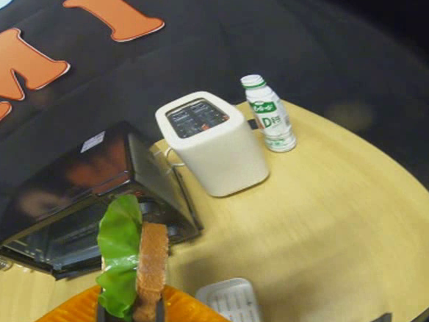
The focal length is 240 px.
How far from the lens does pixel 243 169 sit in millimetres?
388

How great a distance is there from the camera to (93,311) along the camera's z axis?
8.1cm

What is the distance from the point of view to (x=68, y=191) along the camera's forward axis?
0.29 m

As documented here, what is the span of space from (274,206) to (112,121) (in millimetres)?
522

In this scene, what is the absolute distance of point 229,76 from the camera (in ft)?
2.20

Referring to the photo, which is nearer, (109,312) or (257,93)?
(109,312)

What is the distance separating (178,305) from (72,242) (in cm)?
44.6

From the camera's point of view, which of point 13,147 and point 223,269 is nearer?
point 223,269

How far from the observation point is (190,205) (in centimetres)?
39.7

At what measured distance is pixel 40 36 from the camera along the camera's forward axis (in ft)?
1.33

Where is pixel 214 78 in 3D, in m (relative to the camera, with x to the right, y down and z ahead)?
(0.018, -0.271, 0.662)

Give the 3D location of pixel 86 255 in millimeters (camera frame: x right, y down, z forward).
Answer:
(-246, 213, 389)

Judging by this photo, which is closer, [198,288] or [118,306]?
[118,306]

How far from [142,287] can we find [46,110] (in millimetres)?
666

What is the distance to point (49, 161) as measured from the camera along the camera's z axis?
2.192ft

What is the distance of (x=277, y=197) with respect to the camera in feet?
1.28

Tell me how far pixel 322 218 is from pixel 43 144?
768 mm
